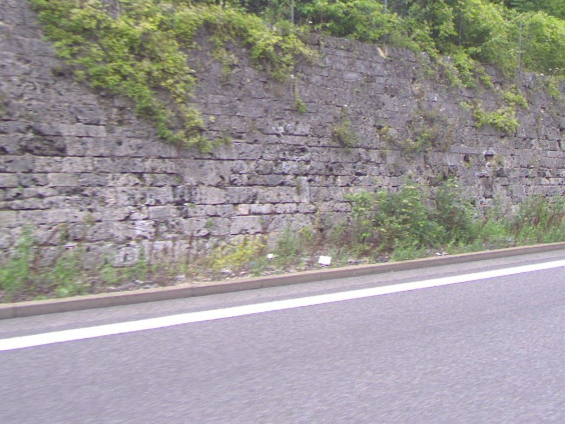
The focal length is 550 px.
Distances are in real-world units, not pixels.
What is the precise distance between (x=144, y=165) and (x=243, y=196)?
1.66m

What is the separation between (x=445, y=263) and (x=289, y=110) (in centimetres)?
343

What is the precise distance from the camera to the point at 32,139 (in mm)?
6619

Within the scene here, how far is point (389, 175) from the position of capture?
1045 cm

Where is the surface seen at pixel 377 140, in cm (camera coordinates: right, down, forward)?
(176, -129, 1037)

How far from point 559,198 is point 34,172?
11800mm

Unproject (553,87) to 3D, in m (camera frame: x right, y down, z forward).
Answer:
(7.01, -3.13, 14.84)

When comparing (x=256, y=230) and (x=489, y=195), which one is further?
(x=489, y=195)

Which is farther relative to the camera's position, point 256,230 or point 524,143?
point 524,143

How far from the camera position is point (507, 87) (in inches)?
532

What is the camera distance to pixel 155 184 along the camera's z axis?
754cm

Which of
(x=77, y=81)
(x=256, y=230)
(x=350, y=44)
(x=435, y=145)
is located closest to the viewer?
(x=77, y=81)

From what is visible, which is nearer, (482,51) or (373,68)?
(373,68)

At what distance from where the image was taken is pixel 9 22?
6640 millimetres

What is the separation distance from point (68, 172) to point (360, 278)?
4152 millimetres

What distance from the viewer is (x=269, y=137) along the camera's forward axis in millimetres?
8801

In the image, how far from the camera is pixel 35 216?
6445mm

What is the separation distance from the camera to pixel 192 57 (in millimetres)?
8198

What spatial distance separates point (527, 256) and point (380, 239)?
2685 millimetres

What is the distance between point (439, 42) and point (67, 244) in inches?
376

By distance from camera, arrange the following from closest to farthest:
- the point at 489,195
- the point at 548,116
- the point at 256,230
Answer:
the point at 256,230 < the point at 489,195 < the point at 548,116

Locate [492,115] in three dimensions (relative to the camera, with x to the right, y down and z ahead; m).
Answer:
(4.69, -2.10, 12.71)

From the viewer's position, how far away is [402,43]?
1144 cm
